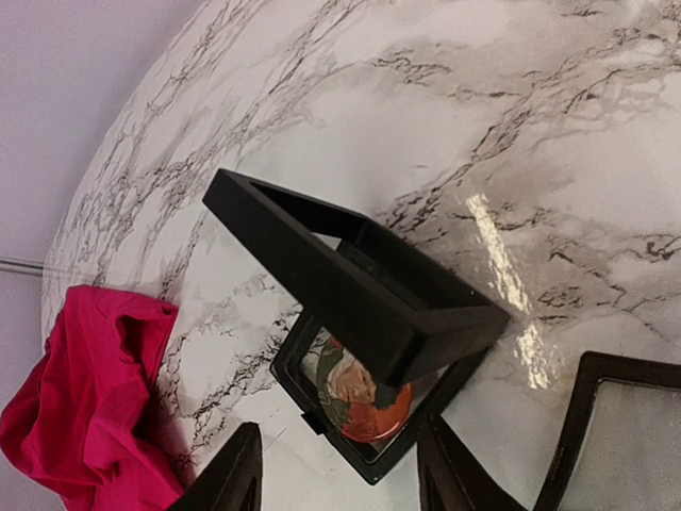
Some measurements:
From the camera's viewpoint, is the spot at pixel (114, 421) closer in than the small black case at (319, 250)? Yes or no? No
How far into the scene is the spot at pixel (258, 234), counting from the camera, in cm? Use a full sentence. The distance from the camera to the spot at pixel (258, 234) is 7.6 cm.
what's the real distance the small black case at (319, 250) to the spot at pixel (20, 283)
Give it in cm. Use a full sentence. The distance from the small black case at (319, 250) to the spot at pixel (20, 283) is 102.6 cm.
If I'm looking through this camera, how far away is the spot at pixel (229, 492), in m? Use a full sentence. The distance between the lens and the spot at pixel (229, 492) is 0.062 m.
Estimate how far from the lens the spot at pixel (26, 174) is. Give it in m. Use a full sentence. The spot at pixel (26, 174) is at a depth of 0.482 m.
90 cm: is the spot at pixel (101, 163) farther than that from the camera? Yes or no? No
